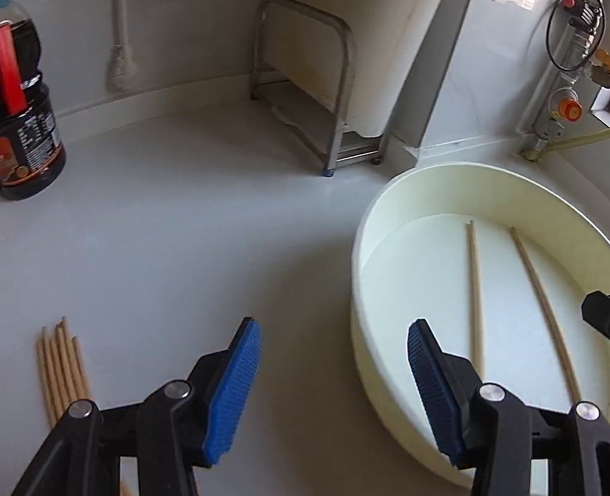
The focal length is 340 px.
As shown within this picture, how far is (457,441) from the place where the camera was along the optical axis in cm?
6.3

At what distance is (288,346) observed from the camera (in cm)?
24.4

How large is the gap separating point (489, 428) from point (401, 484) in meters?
0.168

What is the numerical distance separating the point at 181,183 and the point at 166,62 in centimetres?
19.5

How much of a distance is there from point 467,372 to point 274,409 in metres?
0.164

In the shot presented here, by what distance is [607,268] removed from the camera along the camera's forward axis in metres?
0.243

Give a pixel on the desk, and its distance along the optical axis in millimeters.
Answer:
(179, 256), 285 millimeters

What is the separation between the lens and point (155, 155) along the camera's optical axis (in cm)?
37.3

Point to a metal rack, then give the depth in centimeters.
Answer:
(336, 100), 31.1 centimeters

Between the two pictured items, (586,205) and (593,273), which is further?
(586,205)

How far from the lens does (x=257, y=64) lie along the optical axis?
0.443m

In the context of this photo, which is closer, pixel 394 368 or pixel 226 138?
pixel 394 368

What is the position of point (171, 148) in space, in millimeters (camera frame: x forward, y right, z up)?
(385, -167, 121)

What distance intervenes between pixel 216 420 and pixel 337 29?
31.5cm

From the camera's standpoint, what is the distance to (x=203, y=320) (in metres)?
0.249

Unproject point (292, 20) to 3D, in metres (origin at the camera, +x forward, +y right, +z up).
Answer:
(0.335, -0.020, 0.266)

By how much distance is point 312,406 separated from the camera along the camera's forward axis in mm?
216

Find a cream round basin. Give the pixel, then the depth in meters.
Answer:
(391, 223), 0.280 meters

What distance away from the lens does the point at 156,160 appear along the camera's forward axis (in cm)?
36.7

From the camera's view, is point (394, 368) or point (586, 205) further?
point (586, 205)
